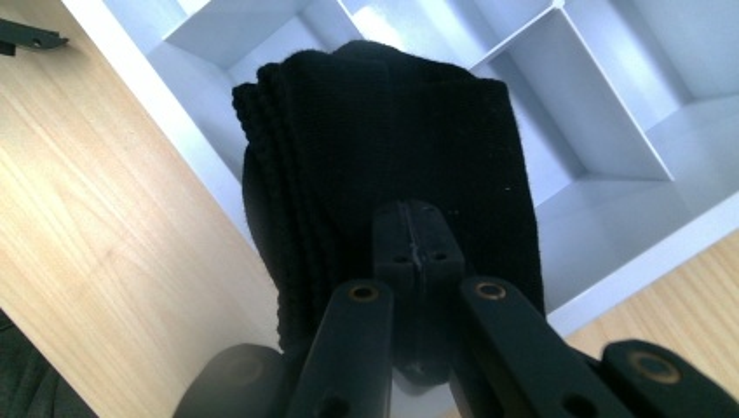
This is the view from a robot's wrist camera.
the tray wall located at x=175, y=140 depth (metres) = 0.111
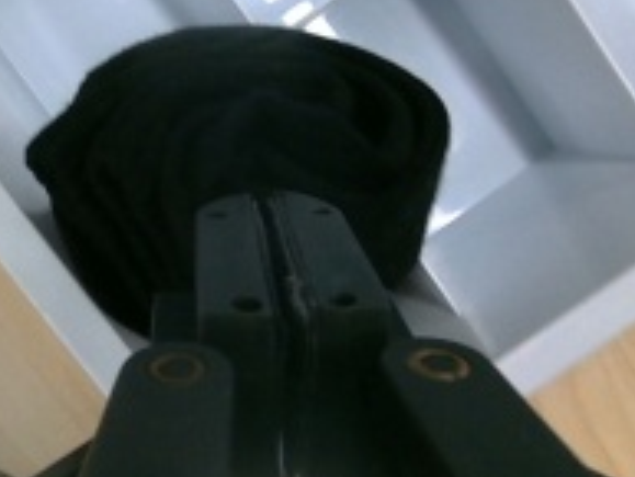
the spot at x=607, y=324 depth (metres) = 0.147
